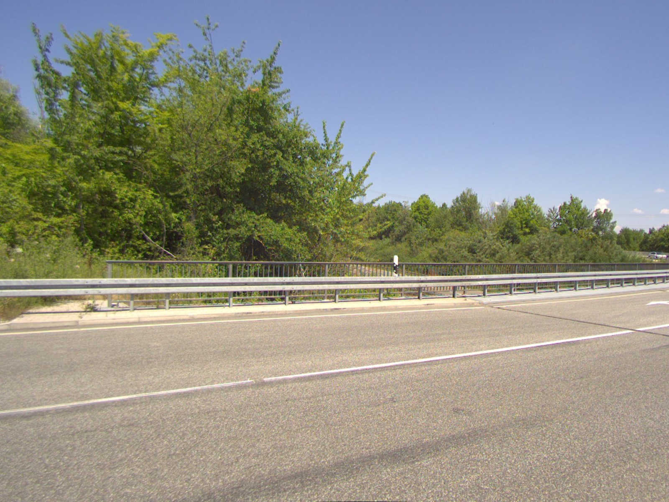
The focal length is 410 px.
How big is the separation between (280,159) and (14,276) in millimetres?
8922

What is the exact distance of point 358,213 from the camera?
18318 millimetres

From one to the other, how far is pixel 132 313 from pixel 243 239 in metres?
8.62

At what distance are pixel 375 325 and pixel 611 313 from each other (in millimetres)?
6720

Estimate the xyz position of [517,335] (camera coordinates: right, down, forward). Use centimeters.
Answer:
(336, 149, 732)

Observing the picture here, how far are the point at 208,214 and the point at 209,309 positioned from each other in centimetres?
677

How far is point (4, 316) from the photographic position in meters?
7.92

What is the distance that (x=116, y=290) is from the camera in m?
8.69

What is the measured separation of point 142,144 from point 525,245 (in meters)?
68.2

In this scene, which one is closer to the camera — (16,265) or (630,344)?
(630,344)

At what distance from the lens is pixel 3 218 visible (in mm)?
12661

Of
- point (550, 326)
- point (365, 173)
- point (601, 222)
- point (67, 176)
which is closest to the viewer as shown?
point (550, 326)

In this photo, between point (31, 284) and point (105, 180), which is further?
point (105, 180)

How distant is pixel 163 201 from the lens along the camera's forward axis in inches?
587

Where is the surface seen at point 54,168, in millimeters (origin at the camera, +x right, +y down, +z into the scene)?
(-9742, -2776, 15209)

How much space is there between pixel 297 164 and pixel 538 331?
11.0 metres

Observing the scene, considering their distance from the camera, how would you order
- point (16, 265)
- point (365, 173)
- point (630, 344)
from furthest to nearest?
point (365, 173)
point (16, 265)
point (630, 344)

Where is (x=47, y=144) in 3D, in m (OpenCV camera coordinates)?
(-10.67, -3.82, 16.27)

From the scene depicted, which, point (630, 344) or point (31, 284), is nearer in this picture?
point (630, 344)

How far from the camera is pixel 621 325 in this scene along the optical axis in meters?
8.55

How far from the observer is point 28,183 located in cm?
1373

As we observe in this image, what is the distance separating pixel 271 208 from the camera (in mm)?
16992

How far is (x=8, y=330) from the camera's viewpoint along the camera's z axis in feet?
23.5
